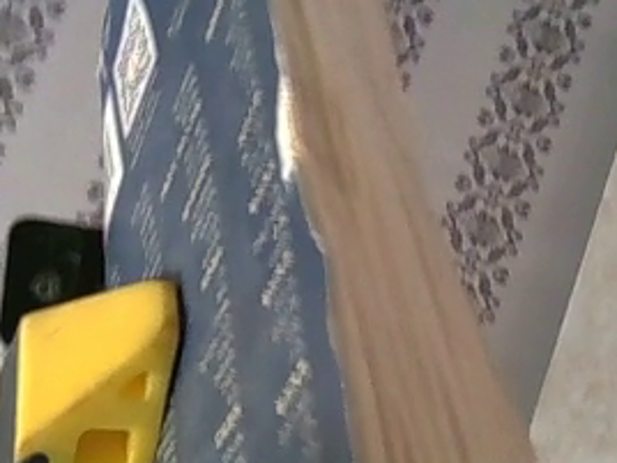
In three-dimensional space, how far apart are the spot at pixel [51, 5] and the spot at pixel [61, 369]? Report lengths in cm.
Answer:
59.7 cm
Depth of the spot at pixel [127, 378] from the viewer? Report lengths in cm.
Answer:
16.2 cm
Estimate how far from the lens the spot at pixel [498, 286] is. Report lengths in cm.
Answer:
74.5 cm
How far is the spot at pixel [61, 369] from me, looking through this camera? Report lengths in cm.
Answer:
16.7 cm
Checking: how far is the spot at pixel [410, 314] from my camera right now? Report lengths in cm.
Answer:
10.5 cm
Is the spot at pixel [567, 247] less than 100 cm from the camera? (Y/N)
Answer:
Y
